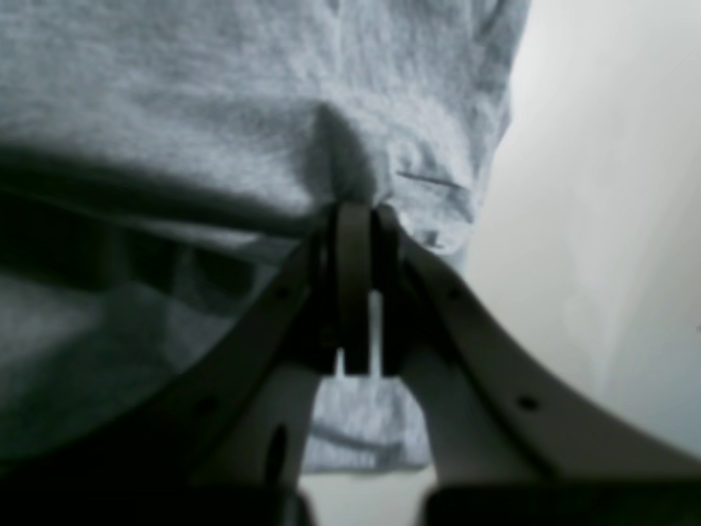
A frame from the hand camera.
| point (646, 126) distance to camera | 27.0 cm. |
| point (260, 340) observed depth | 7.1 cm. |
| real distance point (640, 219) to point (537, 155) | 11.5 cm. |
